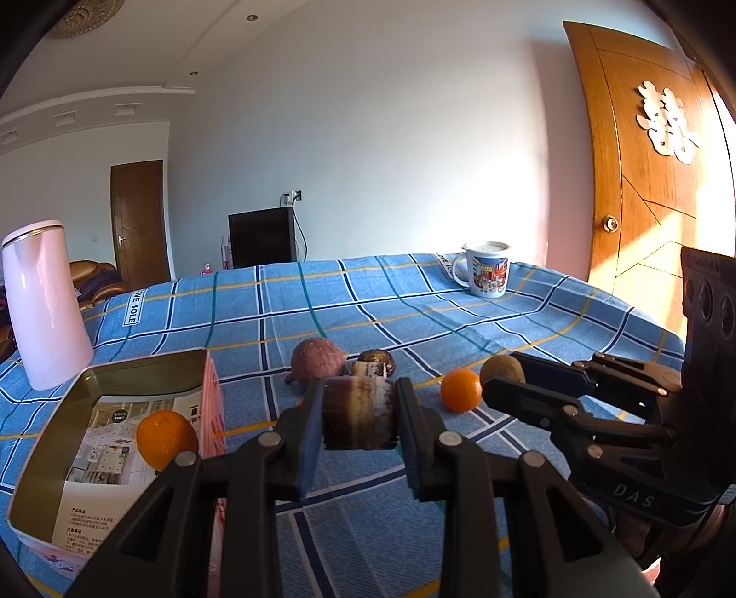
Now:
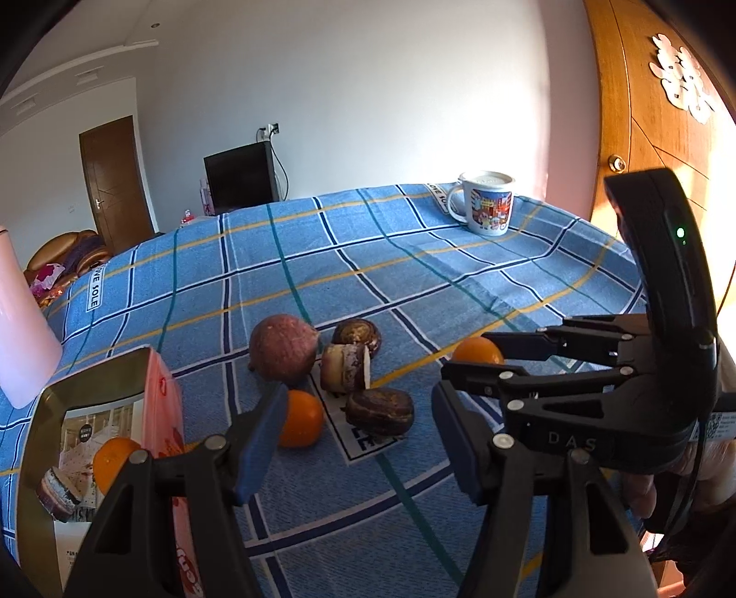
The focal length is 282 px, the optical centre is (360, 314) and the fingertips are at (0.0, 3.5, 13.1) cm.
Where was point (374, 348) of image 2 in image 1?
[389, 370]
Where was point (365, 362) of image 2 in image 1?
[384, 374]
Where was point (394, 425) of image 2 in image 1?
[404, 422]
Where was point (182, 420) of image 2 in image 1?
[223, 414]
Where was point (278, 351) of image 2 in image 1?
[318, 361]
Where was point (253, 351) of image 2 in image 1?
[295, 362]
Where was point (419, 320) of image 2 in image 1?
[425, 355]
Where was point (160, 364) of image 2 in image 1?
[213, 366]
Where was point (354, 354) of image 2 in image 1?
[376, 366]
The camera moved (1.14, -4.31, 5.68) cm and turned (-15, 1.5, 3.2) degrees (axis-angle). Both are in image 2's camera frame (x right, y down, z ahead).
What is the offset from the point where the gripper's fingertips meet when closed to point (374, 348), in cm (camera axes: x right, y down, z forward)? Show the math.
In image 1: (389, 370)
Lens distortion: small
Without the rotation = (389, 370) rotated by (15, -1.5, -3.2) degrees = (382, 294)
Disparity in y = 294 - 348 = -54 px
Pixels from centre = 294 - 314 = -20 px
Depth = (focal length * move down - pixels from centre * move ahead) / disparity = (282 * (-4.31) - (-20) * 5.68) / (-54) = (-1215.42 - (-113.6)) / (-54) = -1101.82 / (-54) = 20.4 cm
Right of the camera = (x - centre x) * depth / focal length = (374 - 360) * 20.4 / 282 = 1.0 cm
Down from the camera = (y - centre y) * depth / focal length = (348 - 314) * 20.4 / 282 = 2.5 cm
Offset = (right, down, depth) - fingertips = (1.0, 2.5, 20.4) - (0.0, 3.5, 13.1) = (1.0, -1.0, 7.3) cm
Would closing now pinch that exact spot? no
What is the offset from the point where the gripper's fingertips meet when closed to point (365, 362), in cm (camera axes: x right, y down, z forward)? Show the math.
In image 1: (384, 374)
Lens distortion: small
Without the rotation = (384, 374) rotated by (15, -1.5, -3.2) degrees = (377, 298)
Disparity in y = 298 - 362 = -64 px
Pixels from centre = 298 - 314 = -16 px
Depth = (focal length * move down - pixels from centre * move ahead) / disparity = (282 * (-4.31) - (-16) * 5.68) / (-64) = (-1215.42 - (-90.88)) / (-64) = -1124.54 / (-64) = 17.6 cm
Right of the camera = (x - centre x) * depth / focal length = (365 - 360) * 17.6 / 282 = 0.3 cm
Down from the camera = (y - centre y) * depth / focal length = (362 - 314) * 17.6 / 282 = 3.0 cm
Offset = (right, down, depth) - fingertips = (0.3, 3.0, 17.6) - (0.0, 3.5, 13.1) = (0.3, -0.5, 4.5) cm
Would closing now pinch that exact spot? no
